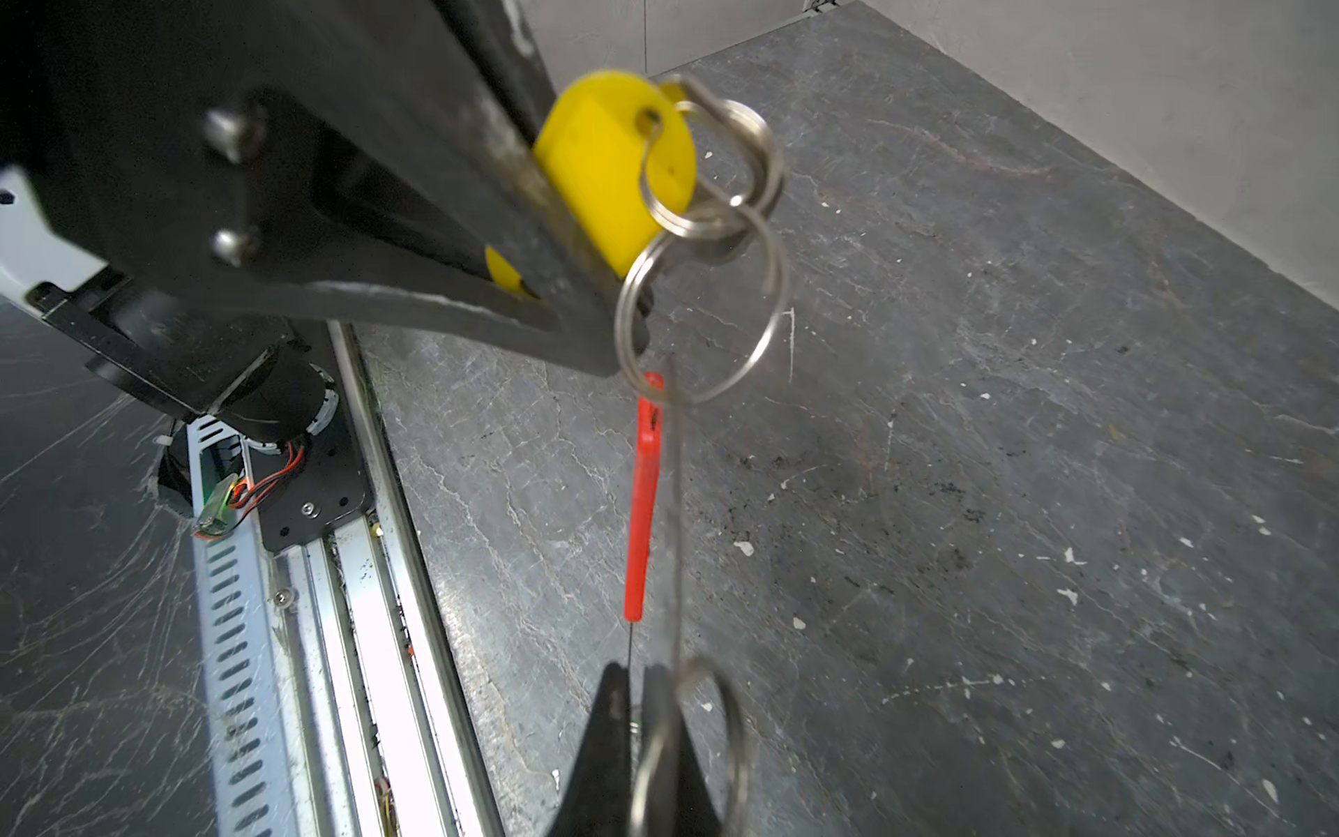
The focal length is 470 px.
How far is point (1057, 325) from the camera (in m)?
0.378
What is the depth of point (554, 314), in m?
0.083
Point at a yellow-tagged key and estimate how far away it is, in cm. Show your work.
Pixel: (597, 126)
Opposite edges: (566, 202), (684, 120)
Size in pixels = sqrt((684 - 566)^2 + (202 - 120)^2) = 144 px
Real size: about 2.0 cm
Distance = focal length * real size / size in pixels = 470 * 2.0 / 144 = 6.5 cm
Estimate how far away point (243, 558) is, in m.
0.318
